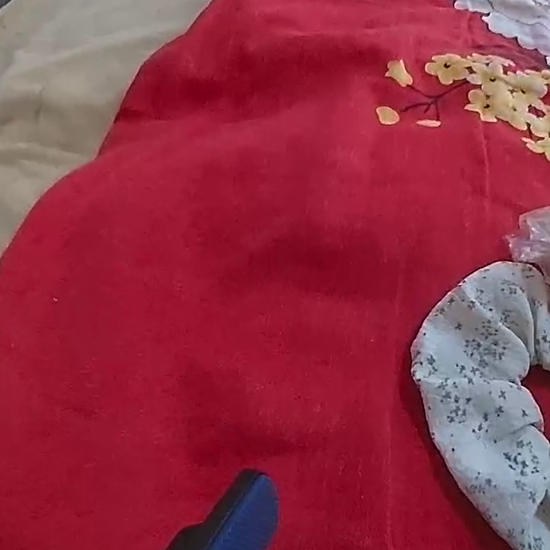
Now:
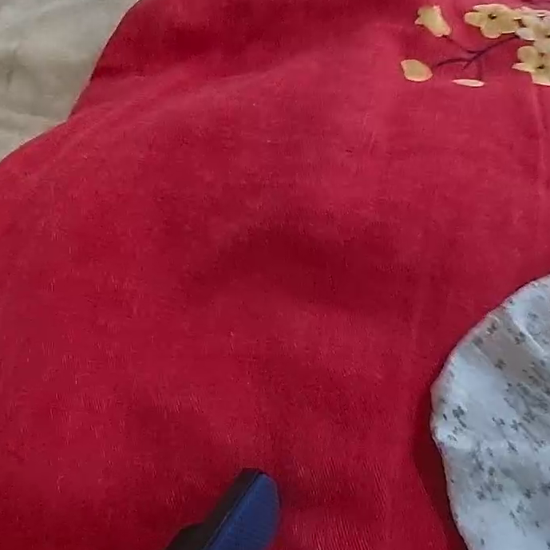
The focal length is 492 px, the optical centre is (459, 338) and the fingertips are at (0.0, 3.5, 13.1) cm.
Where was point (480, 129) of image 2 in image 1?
[439, 160]
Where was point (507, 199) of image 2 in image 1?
[461, 211]
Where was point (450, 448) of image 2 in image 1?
[425, 383]
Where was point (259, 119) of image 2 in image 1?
[271, 157]
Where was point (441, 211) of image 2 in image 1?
[413, 221]
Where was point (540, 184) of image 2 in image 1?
[486, 199]
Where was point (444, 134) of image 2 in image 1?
[411, 165]
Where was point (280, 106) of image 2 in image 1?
[286, 146]
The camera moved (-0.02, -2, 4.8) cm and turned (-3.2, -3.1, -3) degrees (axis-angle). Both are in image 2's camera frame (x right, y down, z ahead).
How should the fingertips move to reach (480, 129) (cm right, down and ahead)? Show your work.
Match in image 1: (439, 160)
Lens distortion: too large to triangulate
Depth by eye ≈ 15.9 cm
Right of the camera ≈ 0.7 cm
Down from the camera ≈ -7.2 cm
Offset = (right, down, depth) − fingertips = (0.7, -7.2, 15.9) − (0.0, 3.5, 13.1) = (0.7, -10.7, 2.8) cm
If I closed now, would that point be between the fingertips? no
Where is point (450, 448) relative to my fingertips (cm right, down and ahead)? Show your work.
Match in image 1: (425, 383)
Lens distortion: small
Without the rotation = (425, 383) rotated by (3.2, 3.1, 3) degrees = (450, 354)
Shift in y = 354 − 448 = -94 px
Pixels from centre = 354 − 338 = 16 px
Depth = (focal length × move down − pixels from centre × move ahead) / shift = (492 × (-2) − 16 × 4.8) / (-94) = (-984 − 76.8) / (-94) = -1060.8 / (-94) = 11.3 cm
Right of the camera = (x − centre x) × depth / focal length = (450 − 459) × 11.3 / 492 = -0.2 cm
Down from the camera = (y − centre y) × depth / focal length = (448 − 338) × 11.3 / 492 = 2.5 cm
Offset = (right, down, depth) − fingertips = (-0.2, 2.5, 11.3) − (0.0, 3.5, 13.1) = (-0.2, -1.0, -1.8) cm
If I closed now, would that point be between the fingertips? maybe
